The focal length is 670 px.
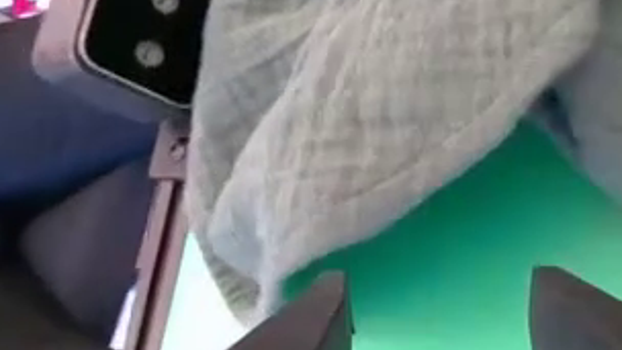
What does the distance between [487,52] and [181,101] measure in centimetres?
11.8

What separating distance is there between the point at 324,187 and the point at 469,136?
3.1cm

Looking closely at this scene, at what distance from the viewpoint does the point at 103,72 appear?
20.0cm

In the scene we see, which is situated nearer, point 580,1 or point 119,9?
point 580,1

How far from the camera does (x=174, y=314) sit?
0.221 metres

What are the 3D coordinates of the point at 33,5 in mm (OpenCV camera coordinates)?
(-818, -505, 2069)

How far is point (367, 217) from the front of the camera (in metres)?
0.133

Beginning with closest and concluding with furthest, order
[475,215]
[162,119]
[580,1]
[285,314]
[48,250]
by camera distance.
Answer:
[285,314], [580,1], [475,215], [162,119], [48,250]

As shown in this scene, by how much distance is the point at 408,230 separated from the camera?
0.569ft

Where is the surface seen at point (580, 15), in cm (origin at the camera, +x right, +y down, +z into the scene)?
(4.9, -2.9, 11.6)

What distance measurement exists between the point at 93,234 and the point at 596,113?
729mm

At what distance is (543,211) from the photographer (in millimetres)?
153

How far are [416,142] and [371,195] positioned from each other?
1.4 cm

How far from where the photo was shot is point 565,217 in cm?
14.9

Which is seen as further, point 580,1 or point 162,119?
point 162,119

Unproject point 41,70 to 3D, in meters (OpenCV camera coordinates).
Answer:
(-0.079, -0.031, 0.204)

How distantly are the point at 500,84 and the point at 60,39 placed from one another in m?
0.134

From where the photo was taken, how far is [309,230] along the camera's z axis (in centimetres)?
13.6

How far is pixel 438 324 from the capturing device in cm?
16.1

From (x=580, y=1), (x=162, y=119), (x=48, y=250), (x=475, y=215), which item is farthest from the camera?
(x=48, y=250)

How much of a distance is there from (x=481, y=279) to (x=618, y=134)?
4.8 centimetres

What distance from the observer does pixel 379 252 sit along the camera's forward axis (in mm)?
177
